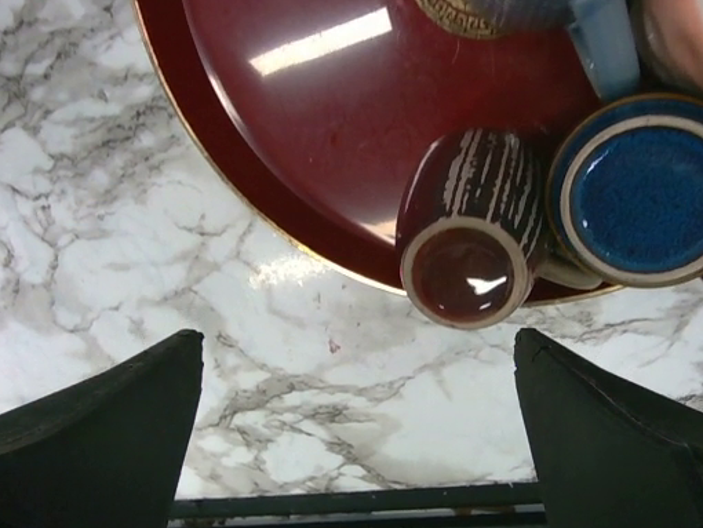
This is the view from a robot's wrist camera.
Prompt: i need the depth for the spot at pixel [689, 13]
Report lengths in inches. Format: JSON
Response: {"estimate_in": 5.2}

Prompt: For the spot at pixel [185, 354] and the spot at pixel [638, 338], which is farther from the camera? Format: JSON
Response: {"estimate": "spot at pixel [638, 338]"}

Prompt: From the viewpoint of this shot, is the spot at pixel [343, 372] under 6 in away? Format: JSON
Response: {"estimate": false}

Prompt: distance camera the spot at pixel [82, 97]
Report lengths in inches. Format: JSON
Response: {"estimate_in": 11.6}

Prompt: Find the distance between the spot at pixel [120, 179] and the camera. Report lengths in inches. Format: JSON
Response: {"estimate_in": 12.1}

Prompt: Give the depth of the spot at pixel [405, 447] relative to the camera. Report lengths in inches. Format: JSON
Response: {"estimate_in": 12.9}

